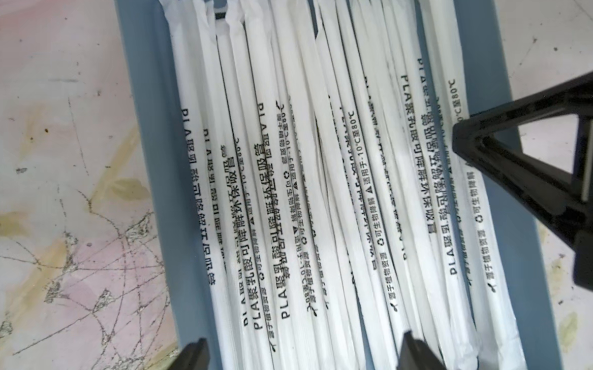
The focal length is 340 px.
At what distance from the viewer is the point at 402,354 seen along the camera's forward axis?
0.301 ft

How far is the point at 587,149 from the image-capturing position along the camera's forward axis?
0.118 m

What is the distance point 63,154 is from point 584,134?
0.242m

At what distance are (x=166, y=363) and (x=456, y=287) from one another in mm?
171

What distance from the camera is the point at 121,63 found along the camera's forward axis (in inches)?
7.56

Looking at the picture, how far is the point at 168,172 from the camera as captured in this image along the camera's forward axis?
0.175m

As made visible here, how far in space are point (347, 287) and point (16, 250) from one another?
17.8cm

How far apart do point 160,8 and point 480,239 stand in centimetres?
22.1

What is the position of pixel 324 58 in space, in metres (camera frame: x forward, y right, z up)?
(0.196, 0.017, 0.069)

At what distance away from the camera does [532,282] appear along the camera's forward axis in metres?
0.184

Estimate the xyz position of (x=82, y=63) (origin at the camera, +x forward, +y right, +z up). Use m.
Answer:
(0.190, -0.118, 0.063)

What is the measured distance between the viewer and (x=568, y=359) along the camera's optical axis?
0.223 meters

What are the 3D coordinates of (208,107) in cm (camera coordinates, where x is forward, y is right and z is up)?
(18.8, -4.8, 4.0)

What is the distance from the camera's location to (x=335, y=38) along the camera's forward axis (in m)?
0.196

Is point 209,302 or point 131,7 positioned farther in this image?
point 209,302

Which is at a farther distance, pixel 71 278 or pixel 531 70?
pixel 531 70

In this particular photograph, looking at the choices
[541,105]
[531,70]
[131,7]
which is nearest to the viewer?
[541,105]

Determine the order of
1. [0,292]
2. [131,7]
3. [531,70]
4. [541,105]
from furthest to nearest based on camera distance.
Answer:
1. [531,70]
2. [0,292]
3. [131,7]
4. [541,105]

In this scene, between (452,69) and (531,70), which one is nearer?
(452,69)

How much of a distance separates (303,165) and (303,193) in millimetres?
15

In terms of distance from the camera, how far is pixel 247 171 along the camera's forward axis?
0.191 m

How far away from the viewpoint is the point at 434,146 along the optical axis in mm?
205

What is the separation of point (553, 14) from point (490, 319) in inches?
7.63
